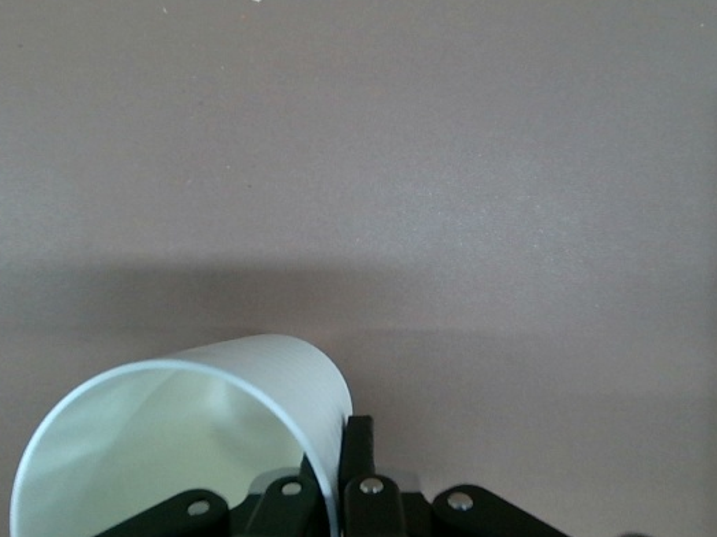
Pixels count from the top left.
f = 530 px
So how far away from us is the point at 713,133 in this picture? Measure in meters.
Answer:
Somewhere near 0.227 meters.
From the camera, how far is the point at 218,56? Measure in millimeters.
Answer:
Its depth is about 230 millimeters.
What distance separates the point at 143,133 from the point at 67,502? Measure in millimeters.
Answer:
They're about 149 millimeters apart.
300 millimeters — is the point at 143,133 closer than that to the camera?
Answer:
yep
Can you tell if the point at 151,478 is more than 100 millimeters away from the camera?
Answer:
yep
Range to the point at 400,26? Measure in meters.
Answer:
It's about 0.228 meters away.
